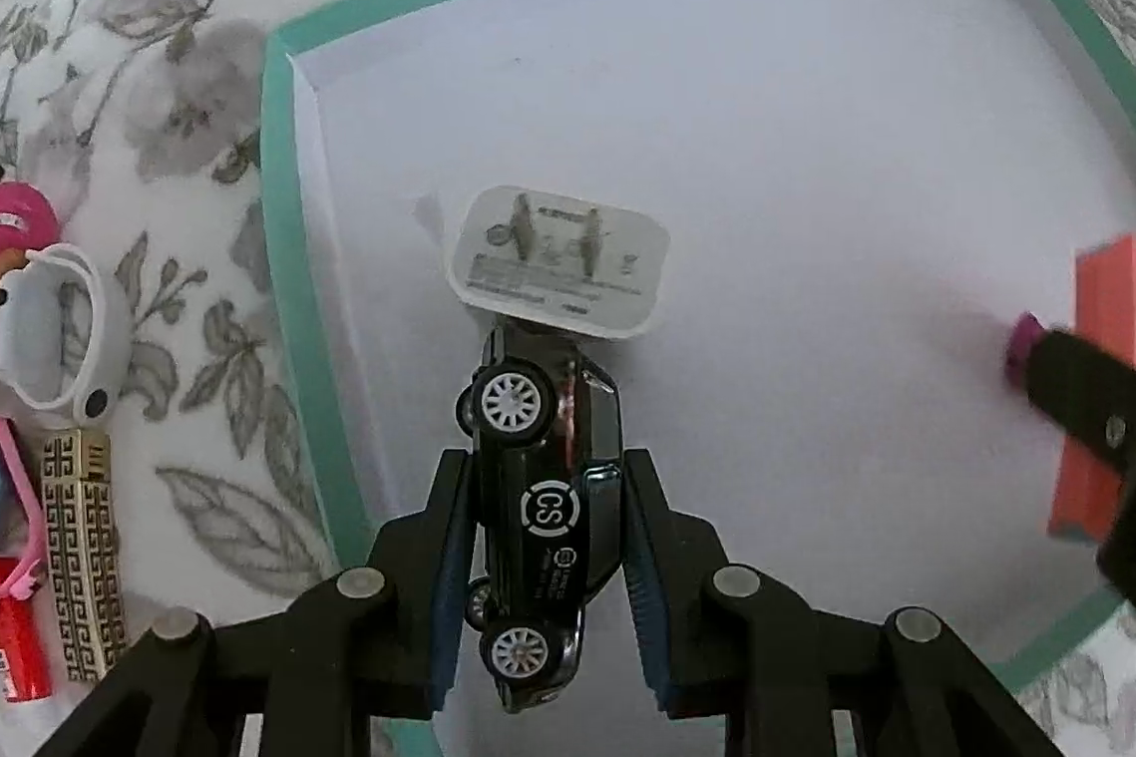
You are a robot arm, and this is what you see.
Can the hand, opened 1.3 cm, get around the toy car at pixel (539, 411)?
No.
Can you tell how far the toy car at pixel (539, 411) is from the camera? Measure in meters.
I'd say 0.100 m.
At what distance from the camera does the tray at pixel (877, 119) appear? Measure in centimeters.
It's roughly 16.1 cm from the lens.
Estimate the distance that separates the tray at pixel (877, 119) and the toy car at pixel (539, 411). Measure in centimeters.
They're about 14.2 cm apart.
